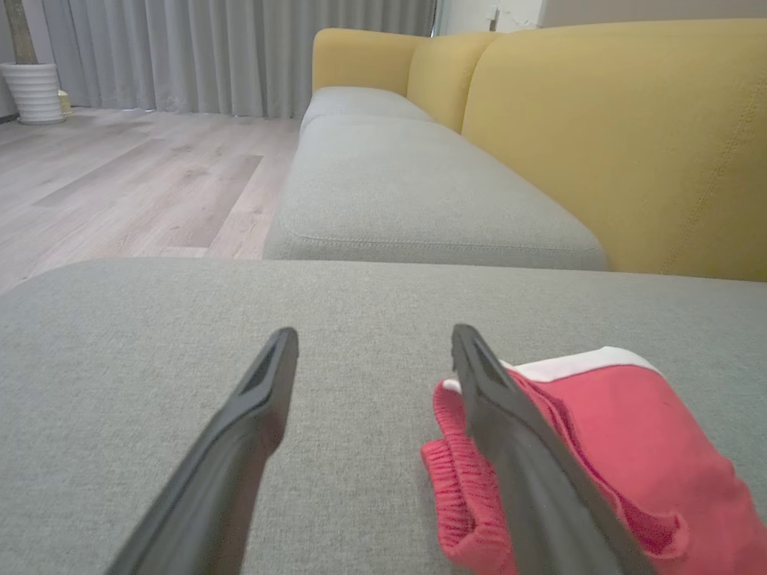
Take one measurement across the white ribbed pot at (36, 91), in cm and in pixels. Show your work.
Physical size: about 28.4 cm
Endpoints: (12, 96), (58, 88)
Apparent size = sqrt((58 - 12)^2 + (96 - 88)^2) = 47 px
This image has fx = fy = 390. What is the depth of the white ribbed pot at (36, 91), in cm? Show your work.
Depth = focal length * physical size / apparent size = 390 * 28.4 / 47 = 235.7 cm
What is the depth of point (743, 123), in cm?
49.0
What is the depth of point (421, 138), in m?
1.070
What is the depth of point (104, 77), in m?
3.138
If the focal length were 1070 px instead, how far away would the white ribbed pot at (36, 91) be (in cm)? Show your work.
Depth = focal length * physical size / apparent size = 1070 * 28.4 / 47 = 646.6 cm
